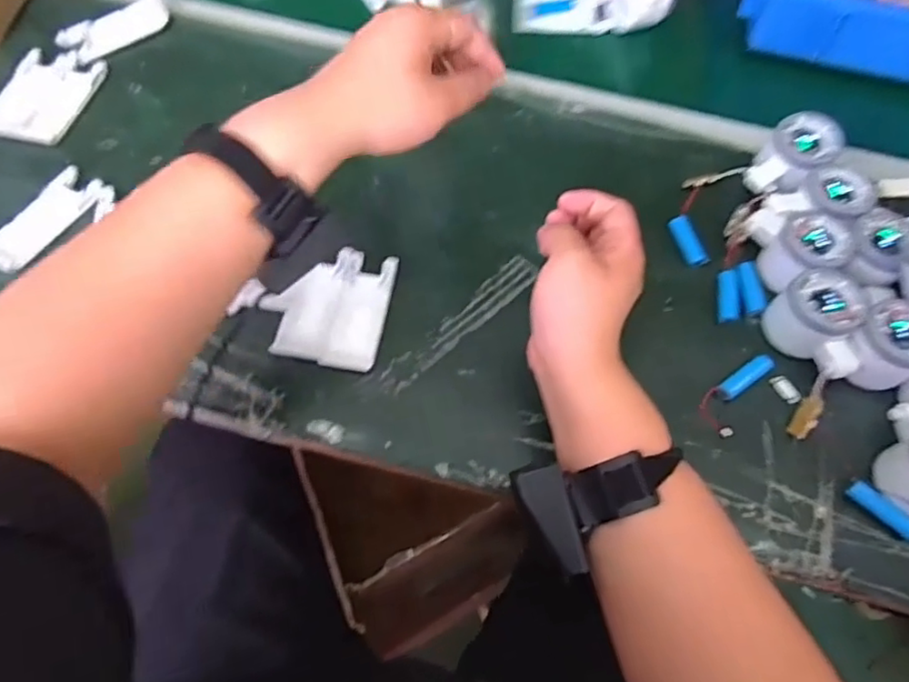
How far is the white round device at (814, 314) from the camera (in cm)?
51.1
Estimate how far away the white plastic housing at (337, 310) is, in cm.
51.2
